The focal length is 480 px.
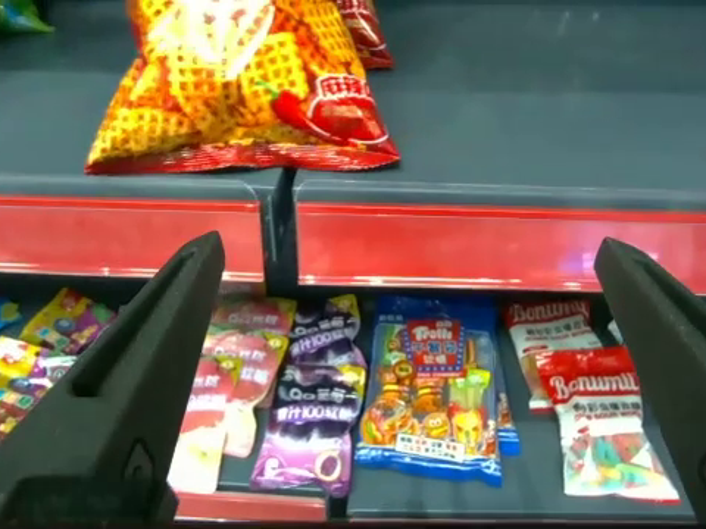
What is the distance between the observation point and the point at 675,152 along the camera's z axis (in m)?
0.215

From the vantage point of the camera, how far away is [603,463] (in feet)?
1.403

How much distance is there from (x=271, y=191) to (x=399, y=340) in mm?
333

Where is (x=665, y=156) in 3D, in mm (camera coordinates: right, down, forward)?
(143, -50, 212)

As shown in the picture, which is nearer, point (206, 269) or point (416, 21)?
point (206, 269)

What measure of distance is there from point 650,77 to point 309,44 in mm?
210

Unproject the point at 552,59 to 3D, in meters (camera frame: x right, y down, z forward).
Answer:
(0.124, -0.127, 0.292)

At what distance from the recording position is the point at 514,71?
28.1 cm

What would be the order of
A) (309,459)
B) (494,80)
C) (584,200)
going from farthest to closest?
(309,459) > (494,80) > (584,200)

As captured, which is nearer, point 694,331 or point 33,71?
point 694,331

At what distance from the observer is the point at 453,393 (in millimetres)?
468

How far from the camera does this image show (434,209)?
191 mm

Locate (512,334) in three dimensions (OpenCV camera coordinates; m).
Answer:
(0.180, 0.079, 0.530)

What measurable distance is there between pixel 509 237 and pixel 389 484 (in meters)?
0.323

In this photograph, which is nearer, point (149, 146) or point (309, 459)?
point (149, 146)

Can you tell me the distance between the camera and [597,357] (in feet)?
1.589

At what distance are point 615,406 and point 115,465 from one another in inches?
19.38

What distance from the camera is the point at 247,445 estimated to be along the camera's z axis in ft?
1.509

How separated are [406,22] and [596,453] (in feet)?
1.335

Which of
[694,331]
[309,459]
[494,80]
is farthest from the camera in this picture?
[309,459]

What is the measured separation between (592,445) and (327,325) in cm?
29.4

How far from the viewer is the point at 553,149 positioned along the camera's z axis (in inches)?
8.58

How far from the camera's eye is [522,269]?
0.195 m
